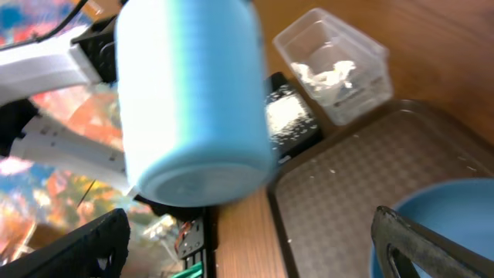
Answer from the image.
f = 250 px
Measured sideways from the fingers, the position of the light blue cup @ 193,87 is 0.018 m to the left.
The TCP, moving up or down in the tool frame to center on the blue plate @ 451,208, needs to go 0.115 m down.
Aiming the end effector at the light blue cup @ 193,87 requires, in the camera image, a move up.
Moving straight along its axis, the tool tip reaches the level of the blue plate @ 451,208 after 0.149 m.
